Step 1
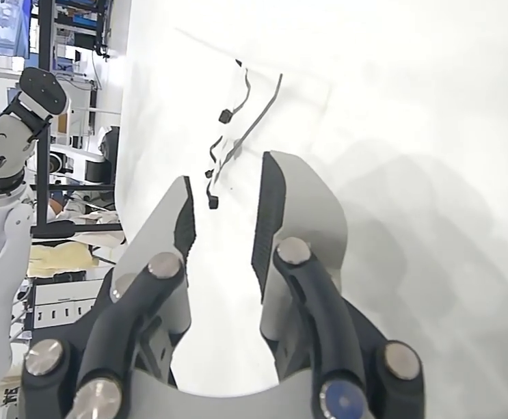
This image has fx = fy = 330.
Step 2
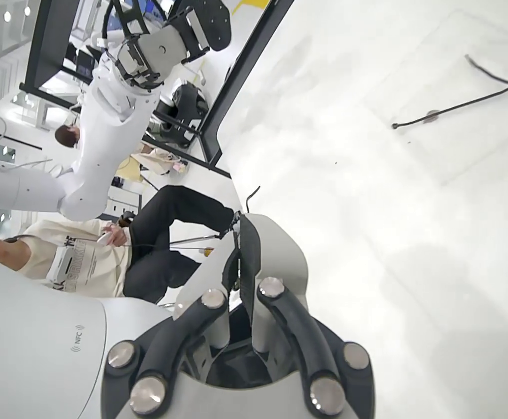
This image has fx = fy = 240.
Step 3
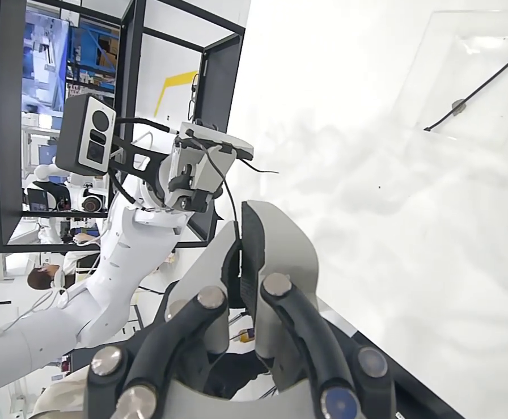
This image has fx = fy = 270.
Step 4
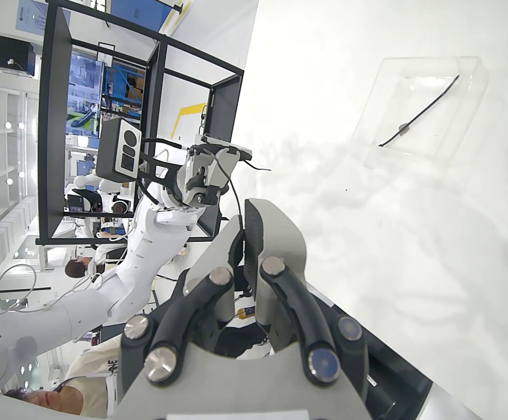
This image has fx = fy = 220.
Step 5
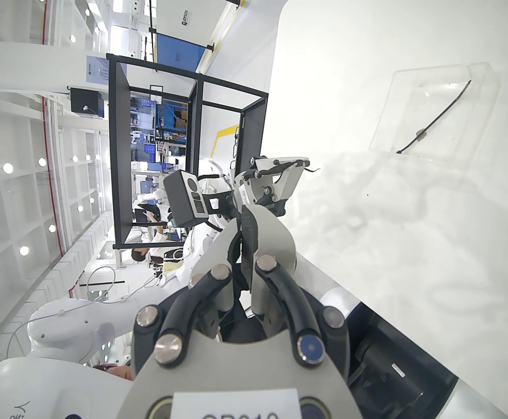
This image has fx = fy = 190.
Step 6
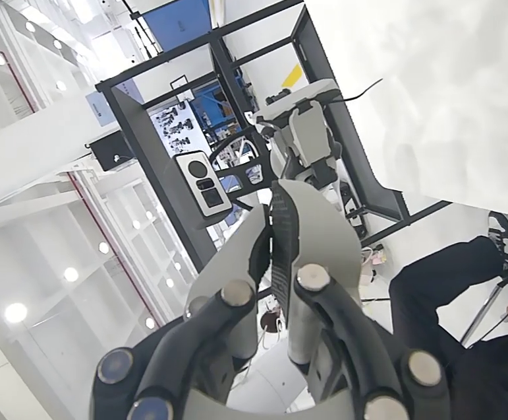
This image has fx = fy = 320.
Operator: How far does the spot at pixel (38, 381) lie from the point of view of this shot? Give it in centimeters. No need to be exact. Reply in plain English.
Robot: Relative to the camera, the spot at pixel (38, 381) sits at a depth of 251 centimeters.
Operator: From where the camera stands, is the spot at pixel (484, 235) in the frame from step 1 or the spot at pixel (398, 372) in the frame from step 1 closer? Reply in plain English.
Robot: Of the two, the spot at pixel (484, 235) in the frame from step 1 and the spot at pixel (398, 372) in the frame from step 1, the one nearest the camera is the spot at pixel (398, 372) in the frame from step 1.
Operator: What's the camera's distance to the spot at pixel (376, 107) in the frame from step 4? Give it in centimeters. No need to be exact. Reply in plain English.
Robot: Along the camera's viewing axis, the spot at pixel (376, 107) in the frame from step 4 is 28 centimeters out.
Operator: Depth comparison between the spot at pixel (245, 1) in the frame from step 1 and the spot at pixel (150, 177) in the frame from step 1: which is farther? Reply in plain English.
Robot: Of the spot at pixel (245, 1) in the frame from step 1 and the spot at pixel (150, 177) in the frame from step 1, the more remote from the camera is the spot at pixel (150, 177) in the frame from step 1.
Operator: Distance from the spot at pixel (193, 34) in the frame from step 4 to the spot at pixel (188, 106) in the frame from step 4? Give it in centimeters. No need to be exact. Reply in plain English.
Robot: The Euclidean distance from the spot at pixel (188, 106) in the frame from step 4 to the spot at pixel (193, 34) in the frame from step 4 measures 126 centimeters.
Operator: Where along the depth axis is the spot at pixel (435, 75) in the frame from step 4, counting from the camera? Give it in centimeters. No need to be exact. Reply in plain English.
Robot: The distance between the lens and the spot at pixel (435, 75) in the frame from step 4 is 22 centimeters.
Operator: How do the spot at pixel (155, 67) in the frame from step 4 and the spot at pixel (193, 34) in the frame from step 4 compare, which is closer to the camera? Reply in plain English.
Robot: From the camera's viewpoint, the closer of the spot at pixel (155, 67) in the frame from step 4 and the spot at pixel (193, 34) in the frame from step 4 is the spot at pixel (155, 67) in the frame from step 4.
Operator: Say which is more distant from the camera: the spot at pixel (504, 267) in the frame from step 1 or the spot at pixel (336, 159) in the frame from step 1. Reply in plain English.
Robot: Comparing the spot at pixel (336, 159) in the frame from step 1 and the spot at pixel (504, 267) in the frame from step 1, the more distant object is the spot at pixel (336, 159) in the frame from step 1.
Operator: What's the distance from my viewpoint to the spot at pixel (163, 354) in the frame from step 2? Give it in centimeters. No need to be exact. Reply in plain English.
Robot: The distance from the camera to the spot at pixel (163, 354) in the frame from step 2 comes out to 6 centimeters.
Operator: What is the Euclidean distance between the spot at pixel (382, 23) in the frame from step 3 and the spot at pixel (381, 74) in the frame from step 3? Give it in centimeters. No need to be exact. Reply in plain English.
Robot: The distance from the spot at pixel (382, 23) in the frame from step 3 to the spot at pixel (381, 74) in the frame from step 3 is 6 centimeters.
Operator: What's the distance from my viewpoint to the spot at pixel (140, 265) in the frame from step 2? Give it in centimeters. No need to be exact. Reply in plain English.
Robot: The distance from the camera to the spot at pixel (140, 265) in the frame from step 2 is 101 centimeters.
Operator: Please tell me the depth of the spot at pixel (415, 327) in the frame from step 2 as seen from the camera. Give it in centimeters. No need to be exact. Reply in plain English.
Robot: Seen from the camera, the spot at pixel (415, 327) in the frame from step 2 lies at a depth of 17 centimeters.
